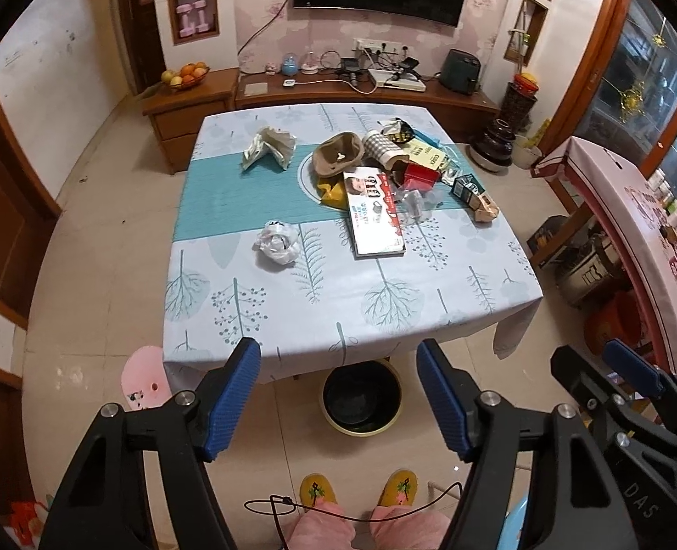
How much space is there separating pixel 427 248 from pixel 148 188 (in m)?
1.684

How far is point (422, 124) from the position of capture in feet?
2.331

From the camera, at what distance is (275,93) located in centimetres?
134.9

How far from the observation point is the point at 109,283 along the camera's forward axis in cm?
107.2

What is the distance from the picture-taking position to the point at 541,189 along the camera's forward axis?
1.782 metres

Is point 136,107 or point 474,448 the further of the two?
point 136,107

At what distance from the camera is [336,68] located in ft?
5.108

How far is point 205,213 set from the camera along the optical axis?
0.474 meters

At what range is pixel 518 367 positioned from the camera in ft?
3.444

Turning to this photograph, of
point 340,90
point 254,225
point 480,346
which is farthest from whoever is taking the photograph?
point 340,90

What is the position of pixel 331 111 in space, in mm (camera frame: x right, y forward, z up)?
(-20, 700, 460)

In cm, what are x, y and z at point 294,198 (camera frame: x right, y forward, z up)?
(-8.2, 50.9, 14.3)

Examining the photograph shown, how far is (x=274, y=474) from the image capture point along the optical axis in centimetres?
79.3

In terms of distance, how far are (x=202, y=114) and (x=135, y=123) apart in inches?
53.49

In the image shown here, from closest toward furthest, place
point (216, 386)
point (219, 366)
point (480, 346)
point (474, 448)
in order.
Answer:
point (474, 448) → point (216, 386) → point (219, 366) → point (480, 346)

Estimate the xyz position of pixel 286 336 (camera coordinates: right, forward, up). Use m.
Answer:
(-0.071, 0.375, -0.084)

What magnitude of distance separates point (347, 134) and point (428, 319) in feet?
1.228

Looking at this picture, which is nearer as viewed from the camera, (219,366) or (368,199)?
(219,366)

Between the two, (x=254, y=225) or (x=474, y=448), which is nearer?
(x=474, y=448)

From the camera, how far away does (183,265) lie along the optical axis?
41.4cm

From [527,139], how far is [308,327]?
257.7 centimetres

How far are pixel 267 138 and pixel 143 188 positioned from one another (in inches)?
55.23

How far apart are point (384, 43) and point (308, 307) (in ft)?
6.468
